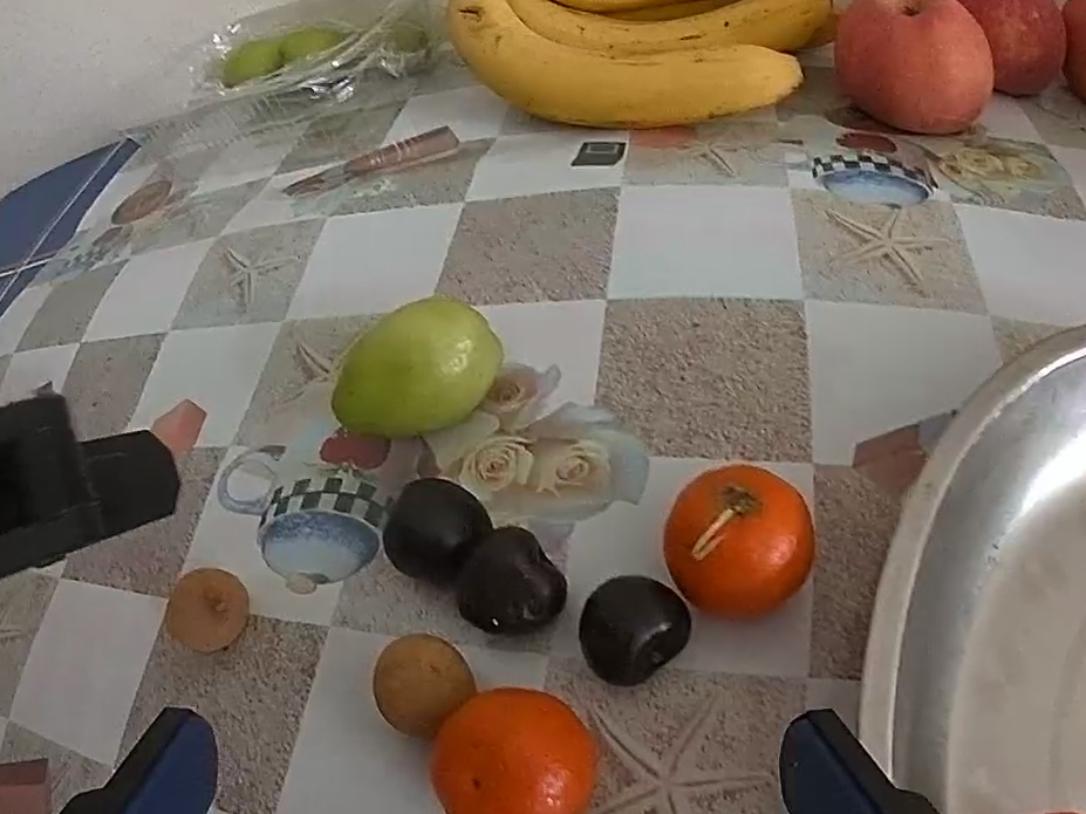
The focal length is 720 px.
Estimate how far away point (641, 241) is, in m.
0.244
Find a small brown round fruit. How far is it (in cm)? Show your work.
Position in the image: (422, 675)
Edge pixels: (385, 718), (451, 646)
Size in pixels = √((451 − 385)² + (718 − 646)²) = 98 px
Actual size ≈ 2.4 cm
Depth = focal length × actual size / size in pixels = 720 × 2.4 / 98 = 17.6 cm
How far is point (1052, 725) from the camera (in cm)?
13.4
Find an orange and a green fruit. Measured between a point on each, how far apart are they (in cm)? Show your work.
Orange: at (512, 760), depth ≈ 14.4 cm
Green fruit: at (422, 368), depth ≈ 20.6 cm
Difference in the image plane ≈ 9.7 cm
Depth difference = 20.6 − 14.4 = 6.2 cm
Straight-line distance = √(difference in the image plane² + depth difference²) = √(9.7² + 6.2²) = 11.5 cm
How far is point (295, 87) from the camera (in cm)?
30.1
